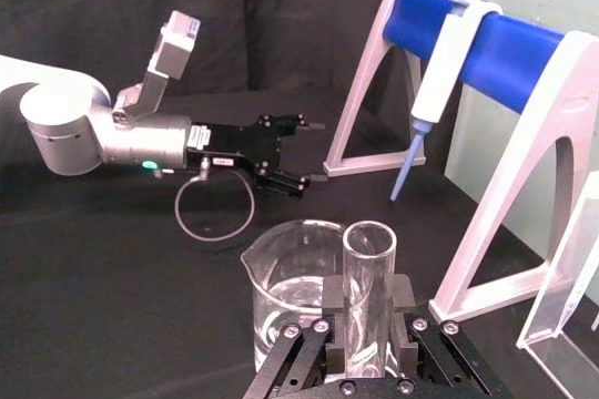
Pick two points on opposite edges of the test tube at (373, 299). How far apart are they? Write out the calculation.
True size ~ 1.5 cm
Edges: (344, 299), (392, 299)
Apparent size = 392 - 344 = 48 px
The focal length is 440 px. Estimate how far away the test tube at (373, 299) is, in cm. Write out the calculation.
Distance from the camera = focal length * true size / apparent size = 440 * 1.5 / 48 = 13.8 cm
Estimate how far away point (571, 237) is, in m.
0.335
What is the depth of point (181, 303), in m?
0.418
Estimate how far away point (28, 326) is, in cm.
38.3
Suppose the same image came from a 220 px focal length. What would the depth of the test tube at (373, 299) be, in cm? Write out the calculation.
Distance from the camera = focal length * true size / apparent size = 220 * 1.5 / 48 = 6.9 cm
